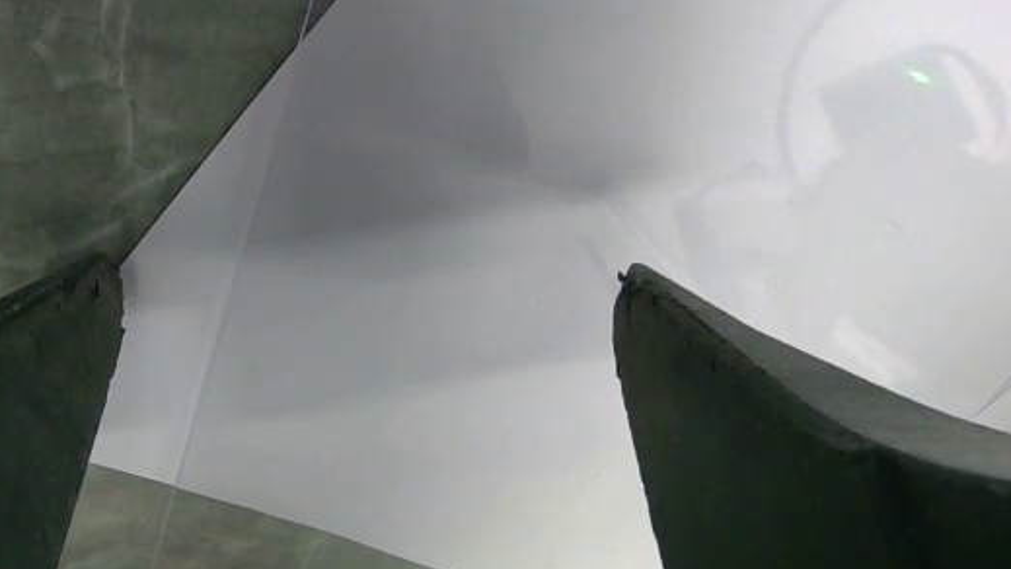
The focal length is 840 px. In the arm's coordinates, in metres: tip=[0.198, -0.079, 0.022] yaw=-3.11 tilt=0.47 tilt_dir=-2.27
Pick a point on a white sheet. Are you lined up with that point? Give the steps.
White sheet: pixel (509, 135)
Going straight down, the gripper lands at: (342, 223)
Error right in the picture ≈ 0.033 m
Error up in the picture ≈ 0.014 m
Picture right, in the arm's axes = (cos(yaw), sin(yaw)) = (cos(-3.11), sin(-3.11)) = (-1.000, -0.032)
Picture up, in the arm's axes = (-sin(yaw), cos(yaw)) = (0.032, -1.000)
Move = error right × picture right + error up × picture up = 0.033 × (-1.000, -0.032) + 0.014 × (0.032, -1.000) = (-0.033, -0.015) m
New position = tip + move = (0.198, -0.079) + (-0.033, -0.015) = (0.165, -0.094) m
Length of the move = √((-0.033)² + (-0.015)²) = 0.036 m
Lined up (within 0.02 m)? 0.036 ≥ 0.02, so no
